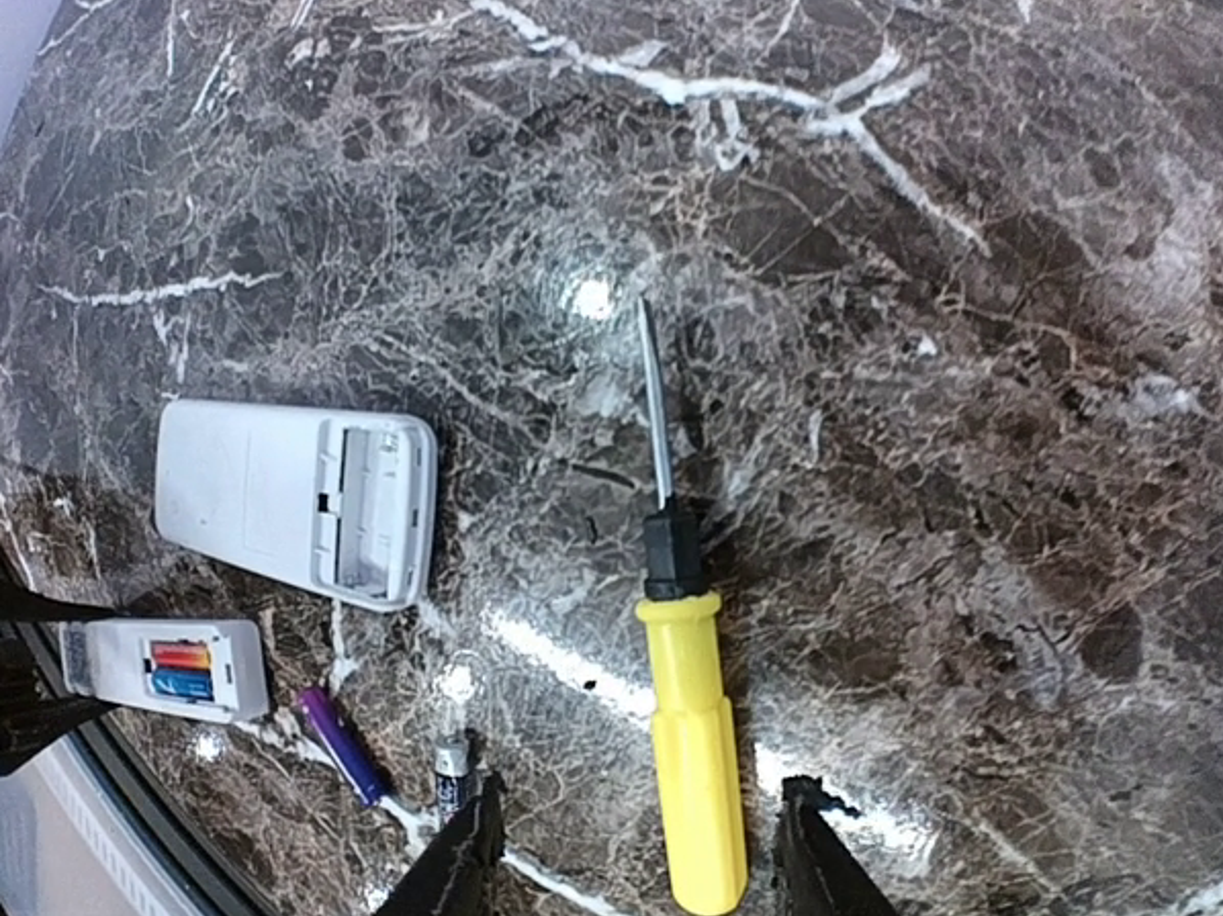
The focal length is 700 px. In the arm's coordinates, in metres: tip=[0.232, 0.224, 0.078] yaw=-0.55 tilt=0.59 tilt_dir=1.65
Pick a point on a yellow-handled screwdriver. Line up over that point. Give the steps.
Yellow-handled screwdriver: pixel (692, 735)
Spot straight below the gripper: (738, 713)
Error right in the image: about -0.008 m
Error up in the image: about -0.004 m
Image right, in the arm's axes = (cos(yaw), sin(yaw)) = (cos(-0.55), sin(-0.55)) = (0.853, -0.523)
Image up, in the arm's axes = (-sin(yaw), cos(yaw)) = (0.523, 0.853)
Move = error right * image right + error up * image up = -0.008 * (0.853, -0.523) + (-0.004) * (0.523, 0.853) = (-0.009, 0.001) m
Goal = tip + move = (0.232, 0.224) + (-0.009, 0.001) = (0.223, 0.225) m
Distance to move = sqrt((-0.009)^2 + 0.001^2) = 0.009 m
Lined up already (within 0.02 m)? 0.009 < 0.02, so yes
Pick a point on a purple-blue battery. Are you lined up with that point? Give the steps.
Purple-blue battery: pixel (342, 749)
Spot straight below the gripper: (738, 713)
Error right in the image: about -0.125 m
Error up in the image: about -0.031 m
Image right, in the arm's axes = (cos(yaw), sin(yaw)) = (cos(-0.55), sin(-0.55)) = (0.853, -0.523)
Image up, in the arm's axes = (-sin(yaw), cos(yaw)) = (0.523, 0.853)
Move = error right * image right + error up * image up = -0.125 * (0.853, -0.523) + (-0.031) * (0.523, 0.853) = (-0.123, 0.039) m
Goal = tip + move = (0.232, 0.224) + (-0.123, 0.039) = (0.109, 0.263) m
Distance to move = sqrt((-0.123)^2 + 0.039^2) = 0.129 m
Lined up (within 0.02 m)? 0.129 >= 0.02, so no
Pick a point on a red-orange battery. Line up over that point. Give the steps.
Red-orange battery: pixel (170, 653)
Spot straight below the gripper: (738, 713)
Error right in the image: about -0.204 m
Error up in the image: about -0.010 m (measured in the arm's xy plane; from this camera angle, the point appears above the landing spot)
Image right, in the arm's axes = (cos(yaw), sin(yaw)) = (cos(-0.55), sin(-0.55)) = (0.853, -0.523)
Image up, in the arm's axes = (-sin(yaw), cos(yaw)) = (0.523, 0.853)
Move = error right * image right + error up * image up = -0.204 * (0.853, -0.523) + (-0.010) * (0.523, 0.853) = (-0.179, 0.098) m
Goal = tip + move = (0.232, 0.224) + (-0.179, 0.098) = (0.053, 0.322) m
Distance to move = sqrt((-0.179)^2 + 0.098^2) = 0.204 m
Lined up already (within 0.02 m)? 0.204 >= 0.02, so no
